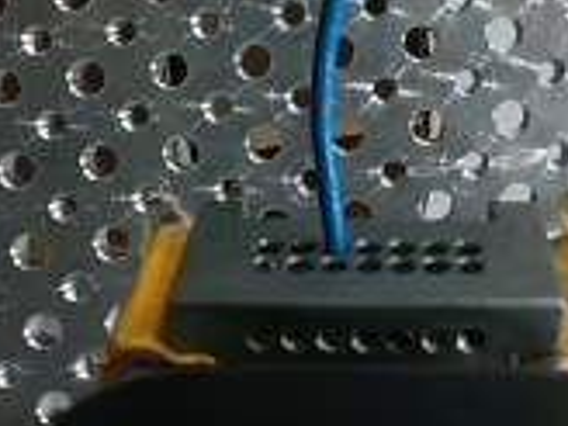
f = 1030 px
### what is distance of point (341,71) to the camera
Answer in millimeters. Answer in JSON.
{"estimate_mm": 248}

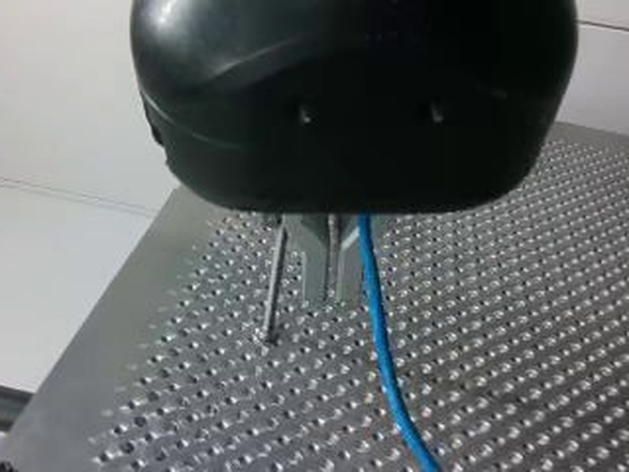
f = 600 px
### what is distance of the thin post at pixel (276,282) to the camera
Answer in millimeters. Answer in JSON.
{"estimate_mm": 418}

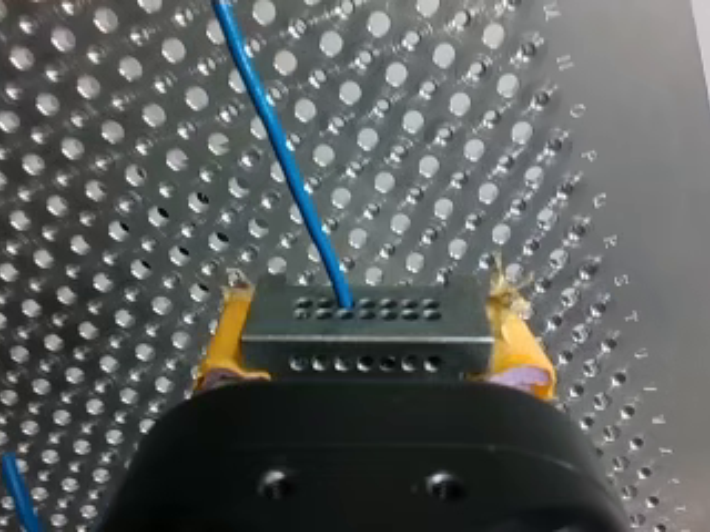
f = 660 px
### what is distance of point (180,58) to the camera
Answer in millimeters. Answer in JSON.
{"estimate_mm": 272}

